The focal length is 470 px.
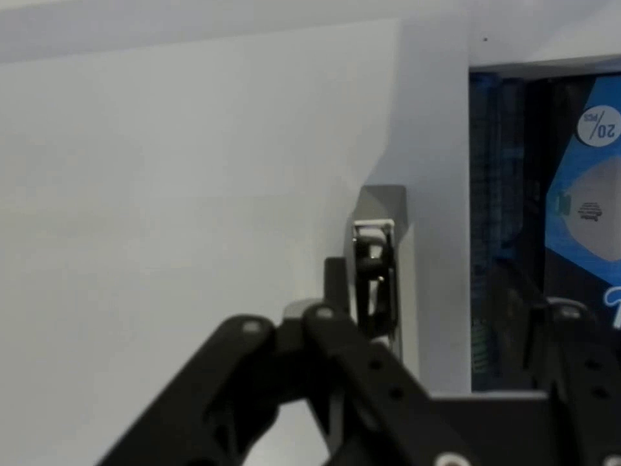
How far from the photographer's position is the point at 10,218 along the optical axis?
0.22m

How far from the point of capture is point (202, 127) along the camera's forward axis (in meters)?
0.18

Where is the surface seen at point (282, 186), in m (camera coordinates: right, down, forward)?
(-0.011, -0.018, 0.181)

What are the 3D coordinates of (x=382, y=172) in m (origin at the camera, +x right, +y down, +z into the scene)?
(0.026, -0.022, 0.170)

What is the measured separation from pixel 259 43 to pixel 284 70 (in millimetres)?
14

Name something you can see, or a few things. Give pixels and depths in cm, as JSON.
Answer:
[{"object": "blue respirator box", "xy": [617, 195], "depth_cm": 25.5}]

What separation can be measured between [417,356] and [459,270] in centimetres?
3.7

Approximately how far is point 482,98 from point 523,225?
0.09 metres

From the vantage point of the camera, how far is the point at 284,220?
0.18 metres

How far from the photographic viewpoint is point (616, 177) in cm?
25.3

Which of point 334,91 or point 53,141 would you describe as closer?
point 334,91

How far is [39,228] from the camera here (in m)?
0.21

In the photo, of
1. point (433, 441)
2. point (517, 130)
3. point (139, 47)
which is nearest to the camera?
point (433, 441)

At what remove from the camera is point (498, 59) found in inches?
6.68

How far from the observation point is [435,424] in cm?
7.6

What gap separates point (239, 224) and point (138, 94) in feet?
0.21

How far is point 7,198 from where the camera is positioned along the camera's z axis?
21.5 centimetres

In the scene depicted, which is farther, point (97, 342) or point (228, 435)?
point (97, 342)
